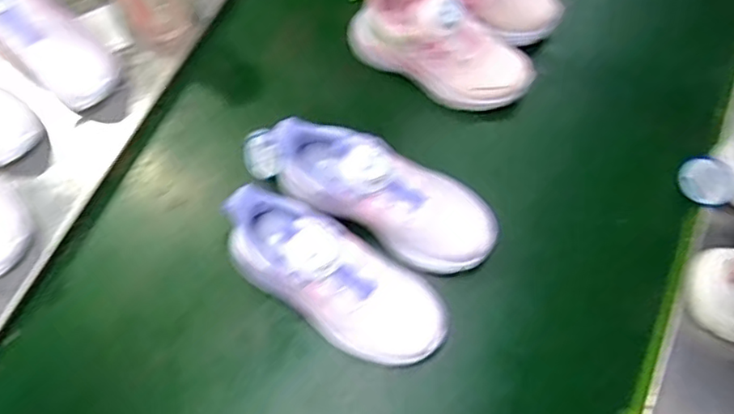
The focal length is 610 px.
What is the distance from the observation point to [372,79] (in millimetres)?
681

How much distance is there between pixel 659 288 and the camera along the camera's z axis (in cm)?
58.9

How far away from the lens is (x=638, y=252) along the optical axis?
1.973 ft

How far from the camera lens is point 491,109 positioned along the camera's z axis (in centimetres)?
64.9

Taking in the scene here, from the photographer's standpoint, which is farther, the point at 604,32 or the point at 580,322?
the point at 604,32

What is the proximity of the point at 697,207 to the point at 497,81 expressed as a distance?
227 mm

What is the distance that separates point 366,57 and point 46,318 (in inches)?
16.89

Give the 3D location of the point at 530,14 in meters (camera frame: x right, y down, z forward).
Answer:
(0.176, -0.209, 0.645)

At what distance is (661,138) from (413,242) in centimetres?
28.6

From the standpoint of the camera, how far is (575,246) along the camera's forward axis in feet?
2.016

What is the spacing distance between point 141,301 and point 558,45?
528mm

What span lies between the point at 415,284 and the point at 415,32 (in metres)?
0.253

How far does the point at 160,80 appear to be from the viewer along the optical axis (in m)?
0.661

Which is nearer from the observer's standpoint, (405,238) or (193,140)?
(405,238)

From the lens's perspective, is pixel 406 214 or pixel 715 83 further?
pixel 715 83

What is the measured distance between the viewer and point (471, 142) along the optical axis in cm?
65.3

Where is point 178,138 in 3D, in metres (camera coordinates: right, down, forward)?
(-0.206, -0.075, 0.652)

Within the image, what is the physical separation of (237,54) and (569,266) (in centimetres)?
43.2

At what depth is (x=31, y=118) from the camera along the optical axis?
2.011 feet

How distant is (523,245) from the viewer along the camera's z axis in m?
0.619

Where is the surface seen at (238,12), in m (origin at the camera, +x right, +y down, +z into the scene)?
(-0.158, -0.239, 0.726)
